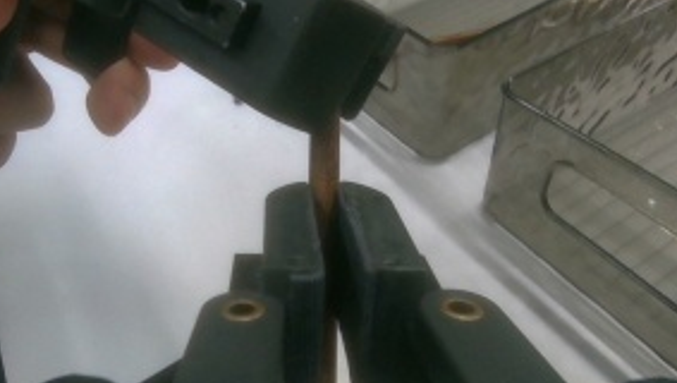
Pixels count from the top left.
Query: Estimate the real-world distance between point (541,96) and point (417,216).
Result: Approximately 8.2 centimetres.
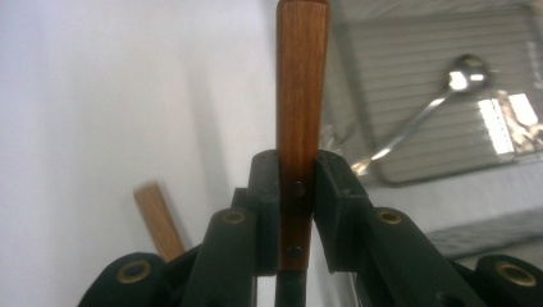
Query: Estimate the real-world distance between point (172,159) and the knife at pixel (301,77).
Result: Approximately 15.2 centimetres.
